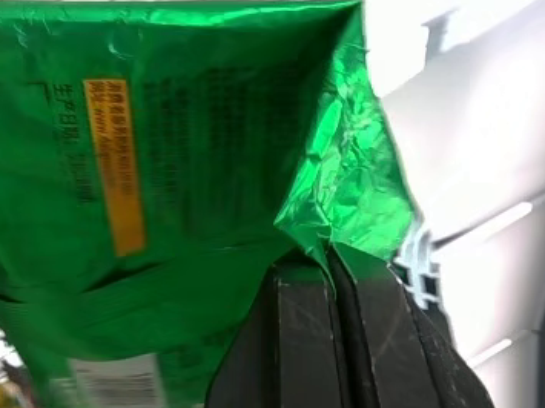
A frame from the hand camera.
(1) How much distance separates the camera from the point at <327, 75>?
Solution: 9.1 cm.
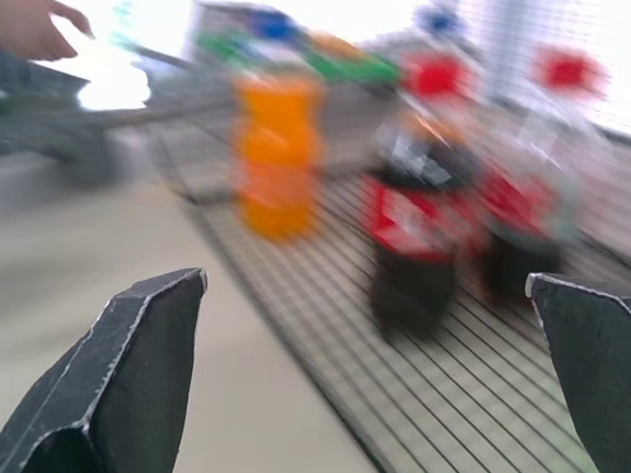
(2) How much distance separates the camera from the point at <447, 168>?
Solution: 26.5 cm.
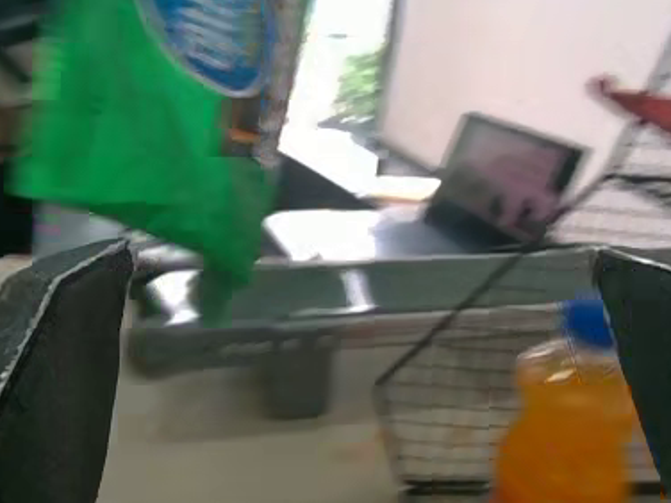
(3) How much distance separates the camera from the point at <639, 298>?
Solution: 9.5 cm.
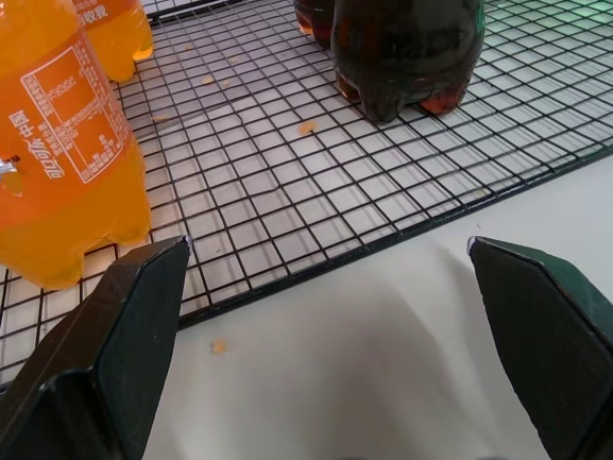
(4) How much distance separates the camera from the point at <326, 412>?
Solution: 10.7 cm.
